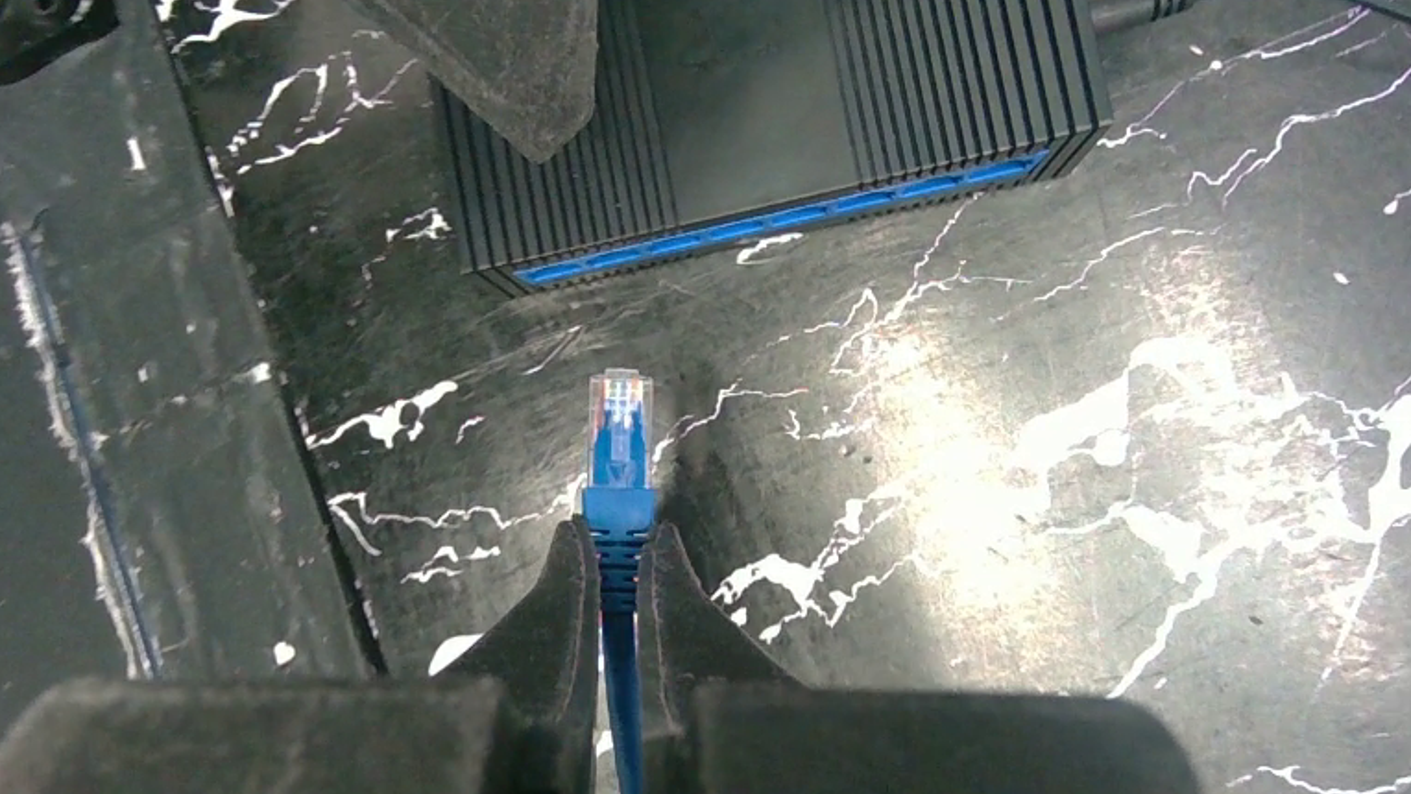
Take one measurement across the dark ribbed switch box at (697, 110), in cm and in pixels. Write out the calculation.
Actual size ≈ 13.5 cm
Edge pixels: (453, 164), (1088, 25)
Apparent size = sqrt((1088 - 453)^2 + (164 - 25)^2) = 650 px
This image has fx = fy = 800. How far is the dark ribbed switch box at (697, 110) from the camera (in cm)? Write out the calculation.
Depth = focal length * actual size / apparent size = 800 * 13.5 / 650 = 16.6 cm
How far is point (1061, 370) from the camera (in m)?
0.18
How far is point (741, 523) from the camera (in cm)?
19.6
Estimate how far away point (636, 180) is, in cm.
17.5
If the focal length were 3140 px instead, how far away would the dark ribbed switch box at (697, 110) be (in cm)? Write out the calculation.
Depth = focal length * actual size / apparent size = 3140 * 13.5 / 650 = 65.2 cm
